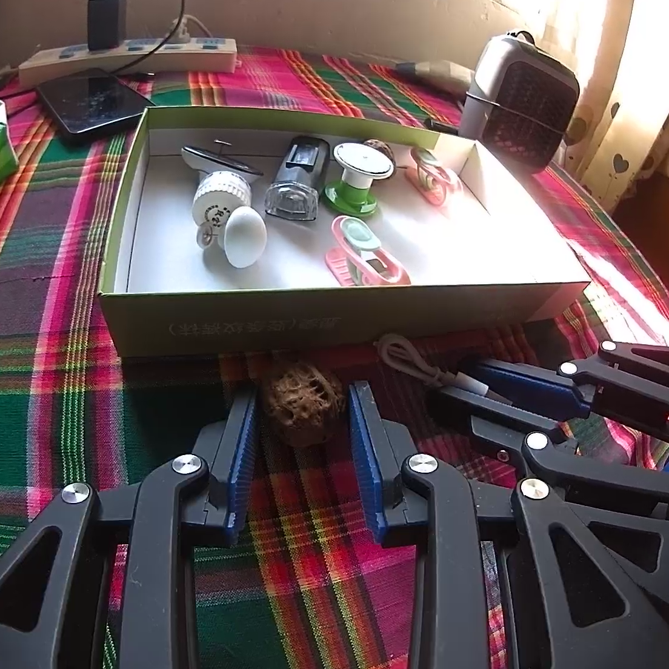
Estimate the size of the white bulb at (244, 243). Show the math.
Physical size ≈ 2.6 cm
Edge pixels: (244, 206), (244, 267)
Size in the image = 267 - 206 = 61 px
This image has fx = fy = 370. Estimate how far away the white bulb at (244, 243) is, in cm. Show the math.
Depth = focal length · physical size / size in the image = 370 · 2.6 / 61 = 15.8 cm
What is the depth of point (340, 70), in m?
0.432
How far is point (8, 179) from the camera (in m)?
0.176
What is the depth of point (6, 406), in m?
0.102
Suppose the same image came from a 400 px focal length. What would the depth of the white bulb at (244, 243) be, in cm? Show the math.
Depth = focal length · physical size / size in the image = 400 · 2.6 / 61 = 17.0 cm
